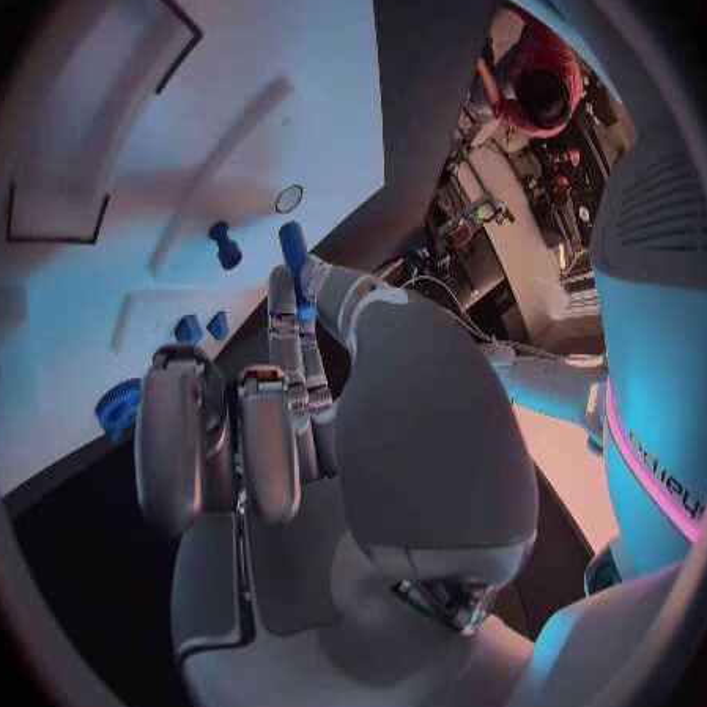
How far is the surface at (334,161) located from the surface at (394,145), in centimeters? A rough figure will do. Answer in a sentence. The segment joining the surface at (334,161) and the surface at (394,145) has a length of 7 cm.
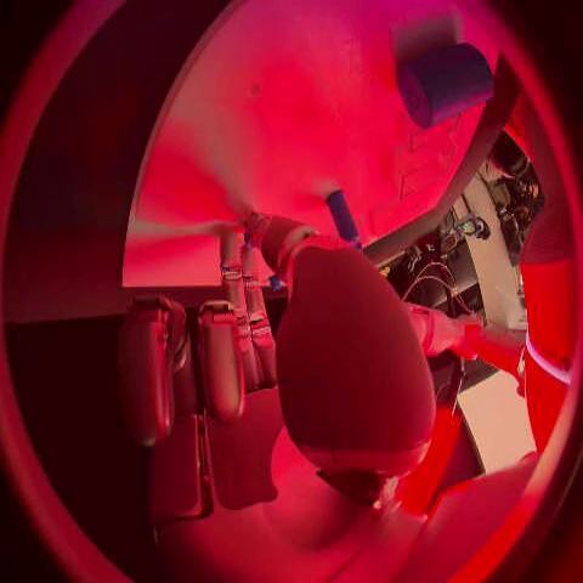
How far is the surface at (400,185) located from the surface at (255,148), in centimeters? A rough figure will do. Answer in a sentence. The segment joining the surface at (400,185) and the surface at (255,148) has a length of 15 cm.
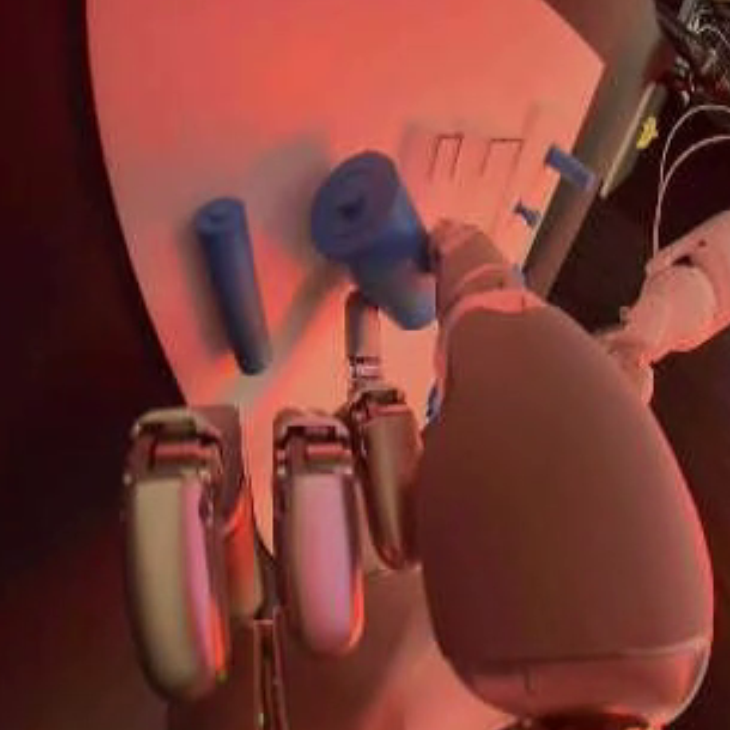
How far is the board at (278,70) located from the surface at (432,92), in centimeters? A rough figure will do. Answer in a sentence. The segment joining the board at (278,70) and the surface at (432,92) has a length of 7 cm.
